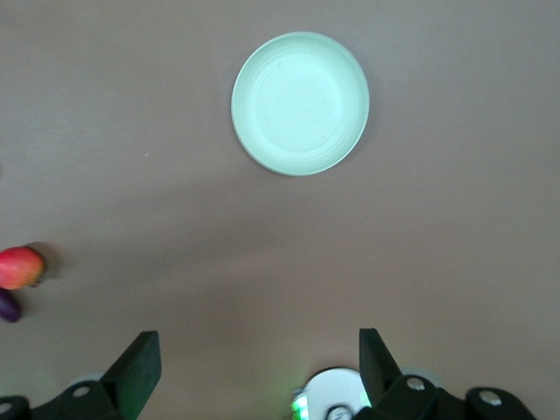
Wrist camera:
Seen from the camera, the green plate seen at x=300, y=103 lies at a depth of 22.4 in.
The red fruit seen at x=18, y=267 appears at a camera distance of 24.0 in.
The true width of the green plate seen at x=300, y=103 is 8.9 in.
